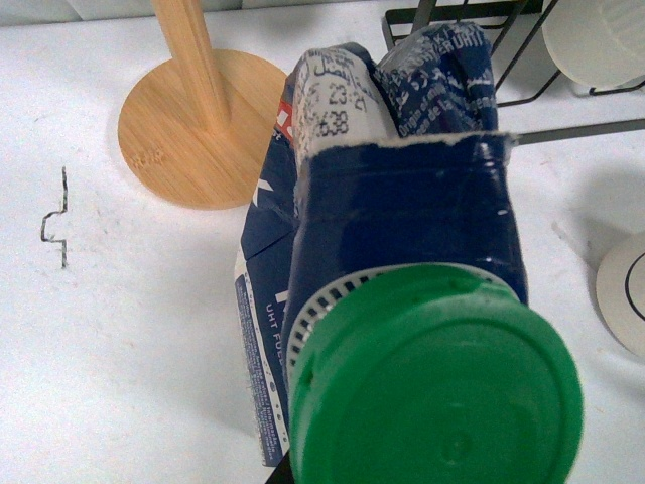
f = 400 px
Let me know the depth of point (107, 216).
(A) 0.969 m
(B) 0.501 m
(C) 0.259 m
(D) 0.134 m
C

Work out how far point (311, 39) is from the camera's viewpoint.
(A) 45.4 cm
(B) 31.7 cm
B

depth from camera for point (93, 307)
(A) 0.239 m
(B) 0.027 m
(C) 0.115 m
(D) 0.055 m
A

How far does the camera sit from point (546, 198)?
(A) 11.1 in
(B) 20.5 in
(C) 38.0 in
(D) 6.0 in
A

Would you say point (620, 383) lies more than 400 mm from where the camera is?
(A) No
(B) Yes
A

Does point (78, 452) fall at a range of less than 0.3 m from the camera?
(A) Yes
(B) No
A

